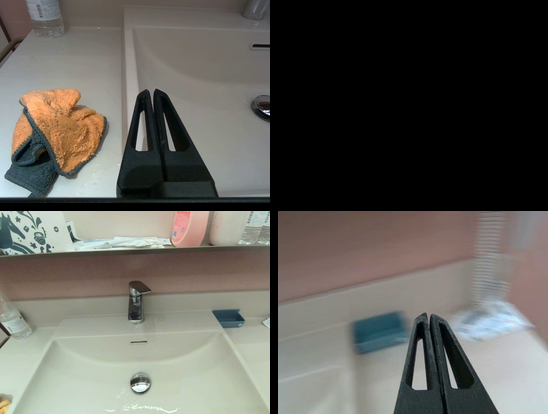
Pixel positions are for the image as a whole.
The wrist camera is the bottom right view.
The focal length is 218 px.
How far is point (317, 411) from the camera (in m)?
0.419
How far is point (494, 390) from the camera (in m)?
0.401
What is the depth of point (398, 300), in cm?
48.8
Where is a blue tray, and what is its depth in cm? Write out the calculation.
Position in the image: (378, 331)
Edges: (375, 316), (383, 348)
Apparent size = √((383 − 375)² + (348 − 316)²) = 33 px
Real size ≈ 7.6 cm
Distance from the camera = focal length × real size ÷ apparent size = 218 × 7.6 ÷ 33 = 50.2 cm
